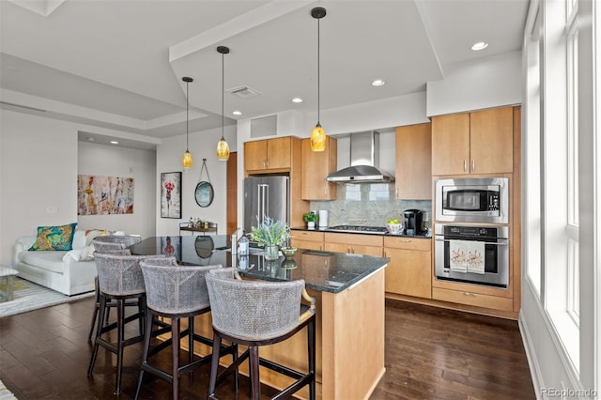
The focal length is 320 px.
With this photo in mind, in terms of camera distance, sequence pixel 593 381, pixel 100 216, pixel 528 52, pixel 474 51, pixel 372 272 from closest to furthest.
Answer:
pixel 593 381 < pixel 372 272 < pixel 528 52 < pixel 474 51 < pixel 100 216

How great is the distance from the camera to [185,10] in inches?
98.4

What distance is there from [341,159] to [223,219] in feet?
9.23

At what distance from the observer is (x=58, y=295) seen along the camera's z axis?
14.0 feet

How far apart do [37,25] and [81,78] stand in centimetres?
196

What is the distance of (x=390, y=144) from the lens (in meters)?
4.70

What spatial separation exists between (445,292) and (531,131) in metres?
1.99

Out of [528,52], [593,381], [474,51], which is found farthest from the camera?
[474,51]

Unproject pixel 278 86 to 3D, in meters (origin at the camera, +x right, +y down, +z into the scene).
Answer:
(-0.27, -1.37, 3.83)

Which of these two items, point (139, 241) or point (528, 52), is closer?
point (528, 52)

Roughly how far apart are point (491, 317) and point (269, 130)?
395 centimetres

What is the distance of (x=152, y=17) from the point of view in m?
2.56

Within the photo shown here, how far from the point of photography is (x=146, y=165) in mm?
8203

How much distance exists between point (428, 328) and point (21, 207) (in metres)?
6.65

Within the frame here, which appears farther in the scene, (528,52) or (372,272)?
(528,52)

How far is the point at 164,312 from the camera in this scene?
1.97 meters

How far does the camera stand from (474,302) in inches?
140

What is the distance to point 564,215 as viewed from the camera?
1907 millimetres

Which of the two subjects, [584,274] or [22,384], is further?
[22,384]

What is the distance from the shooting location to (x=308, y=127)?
16.7 feet

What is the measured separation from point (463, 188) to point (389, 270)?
1355 mm

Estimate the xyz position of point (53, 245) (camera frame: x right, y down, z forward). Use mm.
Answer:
(-4062, 751, 5207)

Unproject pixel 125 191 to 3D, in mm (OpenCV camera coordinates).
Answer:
(-4227, -215, 7625)
